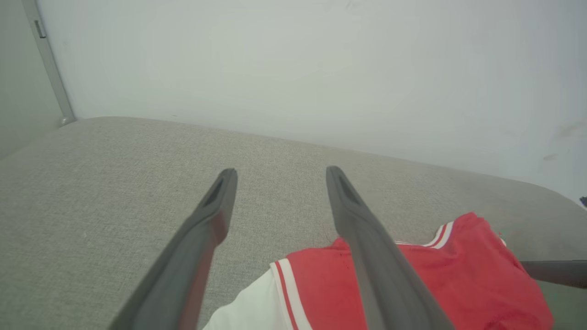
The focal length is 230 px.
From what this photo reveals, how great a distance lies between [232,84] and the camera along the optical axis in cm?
53.4

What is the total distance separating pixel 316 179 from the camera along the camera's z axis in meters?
0.336

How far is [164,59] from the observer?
50.4 cm

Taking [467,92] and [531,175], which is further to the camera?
[531,175]

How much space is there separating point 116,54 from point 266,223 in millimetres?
543

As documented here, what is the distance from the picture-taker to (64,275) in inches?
6.90

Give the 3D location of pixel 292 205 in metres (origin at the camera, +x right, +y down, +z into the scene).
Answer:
(0.001, 0.058, 0.281)

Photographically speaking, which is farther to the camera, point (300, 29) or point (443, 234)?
point (300, 29)

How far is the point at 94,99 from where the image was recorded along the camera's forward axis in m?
0.558

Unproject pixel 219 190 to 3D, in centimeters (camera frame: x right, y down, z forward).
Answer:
(-2.8, 1.3, 8.9)

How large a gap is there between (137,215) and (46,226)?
3.22 inches

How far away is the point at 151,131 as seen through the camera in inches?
15.08

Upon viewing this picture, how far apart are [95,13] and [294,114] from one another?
1.573ft

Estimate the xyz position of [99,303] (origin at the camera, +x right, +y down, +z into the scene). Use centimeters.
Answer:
(-14.8, 11.2, 16.5)

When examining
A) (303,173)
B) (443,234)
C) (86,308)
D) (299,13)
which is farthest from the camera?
(299,13)

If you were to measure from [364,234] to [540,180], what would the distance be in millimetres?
1021

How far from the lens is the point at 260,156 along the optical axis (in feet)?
1.196

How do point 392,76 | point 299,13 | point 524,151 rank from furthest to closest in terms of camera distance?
1. point 524,151
2. point 392,76
3. point 299,13

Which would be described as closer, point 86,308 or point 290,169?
point 86,308

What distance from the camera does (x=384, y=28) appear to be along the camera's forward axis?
0.471 meters

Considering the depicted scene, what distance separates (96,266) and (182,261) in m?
0.194

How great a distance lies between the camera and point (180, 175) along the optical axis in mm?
292

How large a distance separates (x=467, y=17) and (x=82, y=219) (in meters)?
0.729
